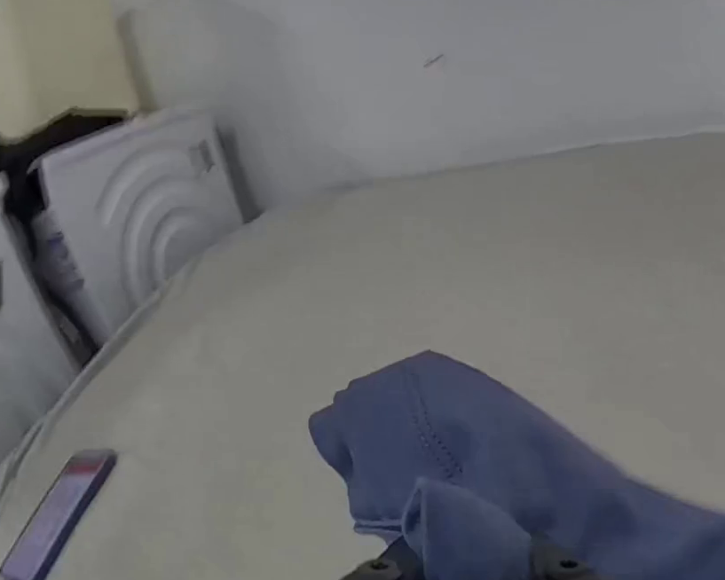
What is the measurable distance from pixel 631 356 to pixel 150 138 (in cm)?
110.5

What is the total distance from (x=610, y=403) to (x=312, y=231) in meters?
0.702

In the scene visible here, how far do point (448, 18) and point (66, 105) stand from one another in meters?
0.981

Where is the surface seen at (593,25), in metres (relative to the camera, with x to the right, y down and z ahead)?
(0.493, -0.619, 0.966)

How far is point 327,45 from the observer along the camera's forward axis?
1226mm

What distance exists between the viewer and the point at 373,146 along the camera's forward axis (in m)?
1.308

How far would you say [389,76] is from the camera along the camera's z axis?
3.965 feet

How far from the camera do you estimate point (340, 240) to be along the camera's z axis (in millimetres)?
824

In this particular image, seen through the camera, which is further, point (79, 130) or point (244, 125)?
point (244, 125)

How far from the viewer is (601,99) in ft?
3.398

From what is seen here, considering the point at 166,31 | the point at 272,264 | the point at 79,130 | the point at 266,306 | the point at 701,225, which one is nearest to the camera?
the point at 701,225

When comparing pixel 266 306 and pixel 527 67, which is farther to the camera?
pixel 527 67

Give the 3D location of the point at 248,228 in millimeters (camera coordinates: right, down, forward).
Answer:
(-260, -138, 1124)

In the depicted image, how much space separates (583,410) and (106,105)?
4.647ft

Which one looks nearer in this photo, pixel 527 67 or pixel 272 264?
pixel 272 264

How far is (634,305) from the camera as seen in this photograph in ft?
1.288

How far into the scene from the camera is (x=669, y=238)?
477mm

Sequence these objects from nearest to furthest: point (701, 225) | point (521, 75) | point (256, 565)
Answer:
point (256, 565) → point (701, 225) → point (521, 75)

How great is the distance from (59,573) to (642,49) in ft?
4.368

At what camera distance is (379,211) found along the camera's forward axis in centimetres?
91.7

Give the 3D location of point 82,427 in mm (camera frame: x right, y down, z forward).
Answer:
(-353, 159, 558)

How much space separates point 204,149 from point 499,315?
1056 millimetres

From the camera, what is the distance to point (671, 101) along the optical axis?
96.7cm
